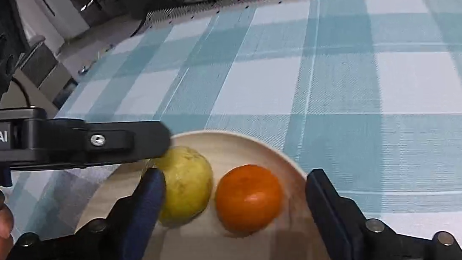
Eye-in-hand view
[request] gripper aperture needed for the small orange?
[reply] 39 millimetres wide.
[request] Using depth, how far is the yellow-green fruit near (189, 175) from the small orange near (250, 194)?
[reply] Straight line: 41 millimetres.
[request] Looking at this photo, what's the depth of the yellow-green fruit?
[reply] Somewhere near 153 millimetres.
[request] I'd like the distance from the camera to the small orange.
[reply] Somewhere near 134 millimetres.
